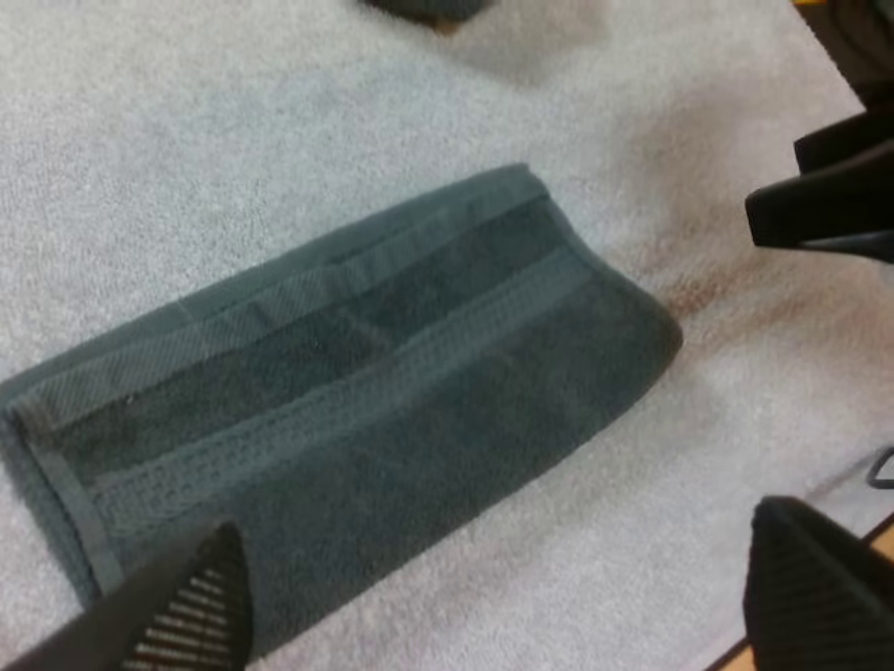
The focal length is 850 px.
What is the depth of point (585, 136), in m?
0.49
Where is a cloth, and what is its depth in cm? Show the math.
Position in the image: (411, 364)
Opposite edges: (59, 554), (625, 280)
Size in the image = sqrt((625 - 59)^2 + (554 - 280)^2) = 629 px
Actual size: about 29.2 cm
Depth = focal length * actual size / size in the image = 850 * 29.2 / 629 = 39.5 cm
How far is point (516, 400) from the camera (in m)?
0.38
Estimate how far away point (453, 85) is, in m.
0.47
